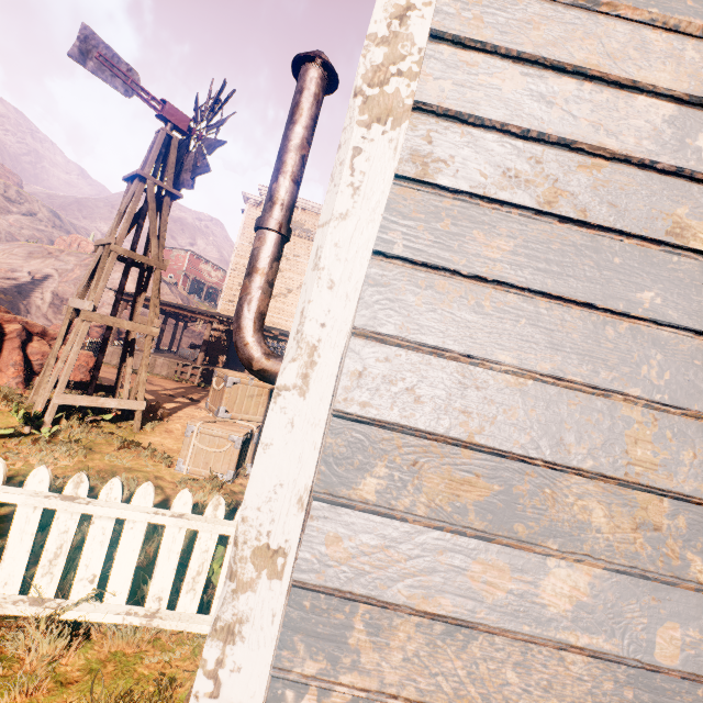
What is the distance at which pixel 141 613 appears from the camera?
260 cm

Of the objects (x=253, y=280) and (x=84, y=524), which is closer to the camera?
(x=253, y=280)

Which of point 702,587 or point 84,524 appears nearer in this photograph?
point 702,587

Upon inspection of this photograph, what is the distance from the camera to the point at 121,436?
6.91 m

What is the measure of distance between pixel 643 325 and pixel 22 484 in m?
6.45

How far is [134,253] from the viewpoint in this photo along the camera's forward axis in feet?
24.2

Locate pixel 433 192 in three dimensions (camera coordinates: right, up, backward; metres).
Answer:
(0.22, 0.43, -0.95)

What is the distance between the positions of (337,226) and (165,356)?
20859 mm

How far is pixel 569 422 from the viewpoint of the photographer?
91 cm

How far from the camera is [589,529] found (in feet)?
2.92

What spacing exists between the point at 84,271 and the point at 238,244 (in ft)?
63.6

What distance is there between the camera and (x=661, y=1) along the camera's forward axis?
3.27 ft

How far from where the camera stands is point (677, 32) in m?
1.01

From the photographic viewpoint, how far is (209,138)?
813cm

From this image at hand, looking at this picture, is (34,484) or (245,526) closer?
(245,526)

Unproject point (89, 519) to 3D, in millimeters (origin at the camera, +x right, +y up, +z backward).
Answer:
(-3002, -1919, -4027)

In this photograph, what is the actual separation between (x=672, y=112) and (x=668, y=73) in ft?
0.36

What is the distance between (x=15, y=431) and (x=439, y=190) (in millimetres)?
8239

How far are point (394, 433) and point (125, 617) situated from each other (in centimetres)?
295

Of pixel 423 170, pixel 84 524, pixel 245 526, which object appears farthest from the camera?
pixel 84 524

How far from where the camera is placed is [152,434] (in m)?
7.65

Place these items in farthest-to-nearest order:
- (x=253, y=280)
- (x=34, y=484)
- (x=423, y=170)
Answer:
(x=34, y=484) → (x=253, y=280) → (x=423, y=170)

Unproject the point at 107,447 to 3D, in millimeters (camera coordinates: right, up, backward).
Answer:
(-4384, -1724, -6305)
